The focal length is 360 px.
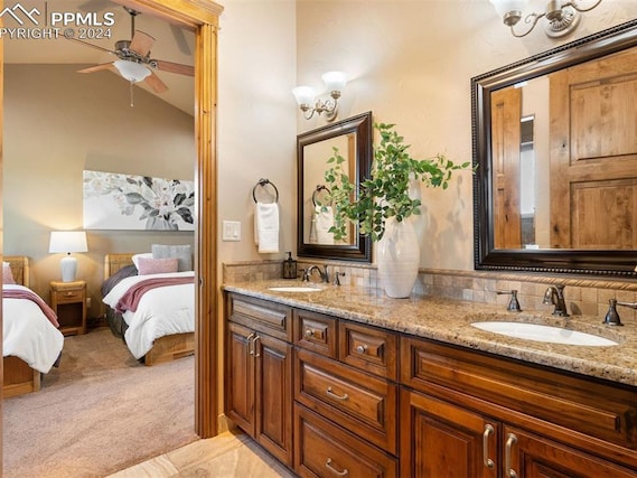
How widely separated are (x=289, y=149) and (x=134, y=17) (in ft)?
7.27

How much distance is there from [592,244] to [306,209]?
1654mm

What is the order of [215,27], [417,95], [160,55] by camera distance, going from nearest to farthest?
[417,95]
[215,27]
[160,55]

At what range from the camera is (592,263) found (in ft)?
4.10

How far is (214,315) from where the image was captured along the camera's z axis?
7.14ft

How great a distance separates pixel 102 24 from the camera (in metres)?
3.60

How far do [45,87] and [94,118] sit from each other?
582mm

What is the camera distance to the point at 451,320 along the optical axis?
1208 mm

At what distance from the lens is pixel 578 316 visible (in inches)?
48.9

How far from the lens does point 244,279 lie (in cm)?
231

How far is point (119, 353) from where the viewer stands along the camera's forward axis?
3801 mm

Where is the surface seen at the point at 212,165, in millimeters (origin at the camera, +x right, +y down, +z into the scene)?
(-629, -439, 2158)

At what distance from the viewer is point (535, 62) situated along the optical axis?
140 centimetres

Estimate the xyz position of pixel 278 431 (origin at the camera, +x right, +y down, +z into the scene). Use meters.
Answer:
(-0.19, 0.94, 1.75)

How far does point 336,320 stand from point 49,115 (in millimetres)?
5083

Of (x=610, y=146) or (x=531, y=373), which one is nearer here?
(x=531, y=373)

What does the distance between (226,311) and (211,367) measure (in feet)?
1.11

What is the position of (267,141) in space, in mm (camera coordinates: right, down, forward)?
(-345, -659, 2442)

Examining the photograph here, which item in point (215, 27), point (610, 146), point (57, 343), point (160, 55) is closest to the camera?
point (610, 146)

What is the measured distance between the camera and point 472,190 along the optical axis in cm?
160

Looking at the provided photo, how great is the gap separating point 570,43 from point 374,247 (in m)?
1.25

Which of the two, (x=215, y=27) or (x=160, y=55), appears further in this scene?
(x=160, y=55)

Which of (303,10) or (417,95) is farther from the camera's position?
(303,10)
